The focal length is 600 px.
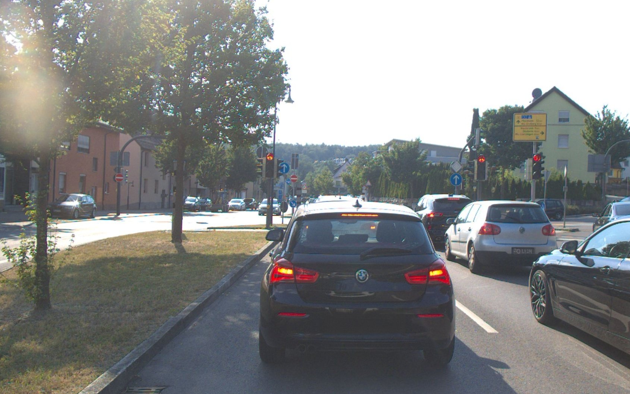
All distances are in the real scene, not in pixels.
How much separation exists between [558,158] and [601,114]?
34.7 feet

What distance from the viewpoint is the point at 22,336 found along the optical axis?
590cm

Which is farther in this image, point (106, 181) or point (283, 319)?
point (106, 181)

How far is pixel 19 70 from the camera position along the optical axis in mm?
6817

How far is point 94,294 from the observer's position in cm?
836

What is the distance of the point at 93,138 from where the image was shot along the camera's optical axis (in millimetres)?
50624

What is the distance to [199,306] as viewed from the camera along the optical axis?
7679mm

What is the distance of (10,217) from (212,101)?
24349 millimetres

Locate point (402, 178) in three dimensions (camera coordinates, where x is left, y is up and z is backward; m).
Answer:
(-8.98, 1.79, -61.55)

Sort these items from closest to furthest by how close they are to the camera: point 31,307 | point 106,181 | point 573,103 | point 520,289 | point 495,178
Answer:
point 31,307 → point 520,289 → point 106,181 → point 495,178 → point 573,103

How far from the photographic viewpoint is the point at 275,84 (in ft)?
56.8

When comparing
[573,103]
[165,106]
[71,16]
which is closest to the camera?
[71,16]

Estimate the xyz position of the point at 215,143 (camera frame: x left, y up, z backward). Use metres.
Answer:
(2.64, 1.37, -16.17)

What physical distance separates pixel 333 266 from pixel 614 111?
6185 centimetres

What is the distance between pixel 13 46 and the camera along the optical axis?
6055mm

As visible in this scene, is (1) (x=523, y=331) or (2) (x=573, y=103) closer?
(1) (x=523, y=331)

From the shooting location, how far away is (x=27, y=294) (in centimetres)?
843

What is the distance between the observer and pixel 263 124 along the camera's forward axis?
54.9 feet

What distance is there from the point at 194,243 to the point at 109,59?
465 inches

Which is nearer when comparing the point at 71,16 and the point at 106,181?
the point at 71,16

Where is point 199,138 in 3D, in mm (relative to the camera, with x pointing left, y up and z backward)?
(2964, 1441, -15593)

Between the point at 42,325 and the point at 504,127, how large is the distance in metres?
50.8

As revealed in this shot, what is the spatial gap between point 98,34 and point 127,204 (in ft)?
190
